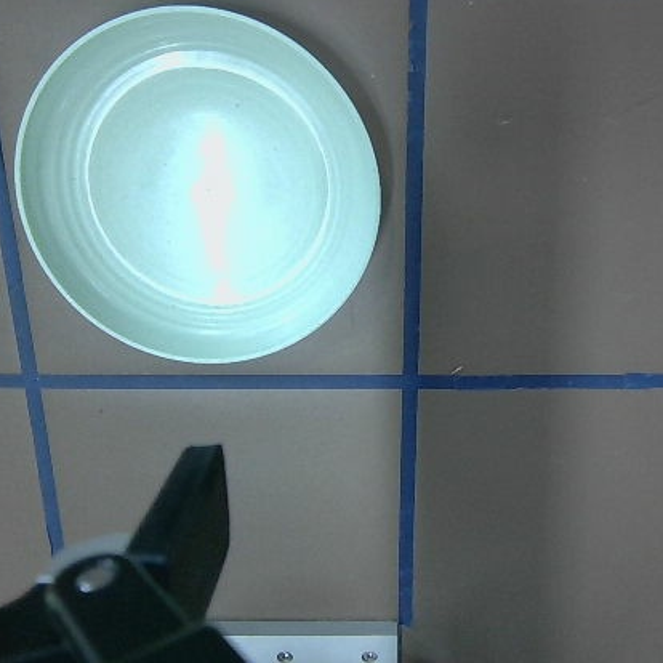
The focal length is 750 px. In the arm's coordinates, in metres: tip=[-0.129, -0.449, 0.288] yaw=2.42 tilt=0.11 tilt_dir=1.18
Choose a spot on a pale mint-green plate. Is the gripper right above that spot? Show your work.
Pale mint-green plate: pixel (197, 183)
Where the gripper would land: (410, 192)
Gap right in the picture ~ -0.121 m
Gap up in the picture ~ 0.010 m
Picture right, in the arm's axes = (cos(yaw), sin(yaw)) = (cos(2.42), sin(2.42)) = (-0.751, 0.661)
Picture up, in the arm's axes = (-sin(yaw), cos(yaw)) = (-0.661, -0.751)
Move = gap right * picture right + gap up * picture up = -0.121 * (-0.751, 0.661) + 0.010 * (-0.661, -0.751) = (0.084, -0.087) m
New position = tip + move = (-0.129, -0.449) + (0.084, -0.087) = (-0.045, -0.536) m
Distance to move = sqrt(0.084**2 + (-0.087)**2) = 0.121 m
Lined up (within 0.02 m)? 0.121 >= 0.02, so no
